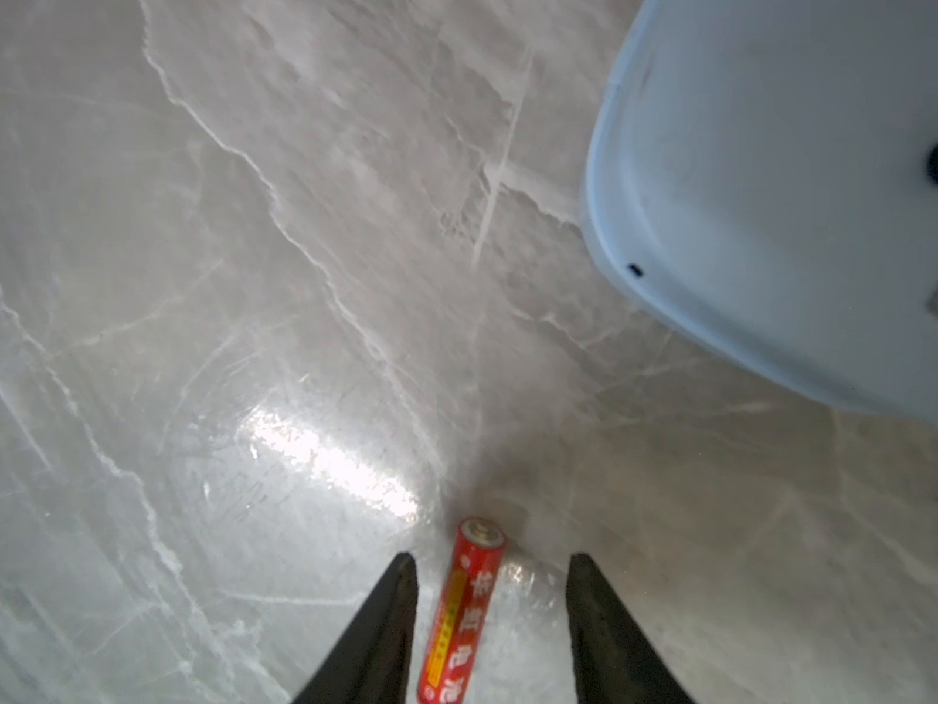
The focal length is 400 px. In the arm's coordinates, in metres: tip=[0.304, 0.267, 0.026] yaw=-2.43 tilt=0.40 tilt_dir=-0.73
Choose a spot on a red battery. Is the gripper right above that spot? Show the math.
Red battery: pixel (477, 553)
Where the gripper would land: (492, 564)
Error right in the picture: about -0.004 m
Error up in the picture: about 0.003 m
Picture right, in the arm's axes = (cos(yaw), sin(yaw)) = (cos(-2.43), sin(-2.43)) = (-0.757, -0.653)
Picture up, in the arm's axes = (-sin(yaw), cos(yaw)) = (0.653, -0.757)
Move = error right * picture right + error up * picture up = -0.004 * (-0.757, -0.653) + 0.003 * (0.653, -0.757) = (0.005, 0.000) m
New position = tip + move = (0.304, 0.267) + (0.005, 0.000) = (0.309, 0.267) m
Distance to move = sqrt(0.005^2 + 0.000^2) = 0.005 m
Lined up (within 0.02 m)? 0.005 < 0.02, so yes
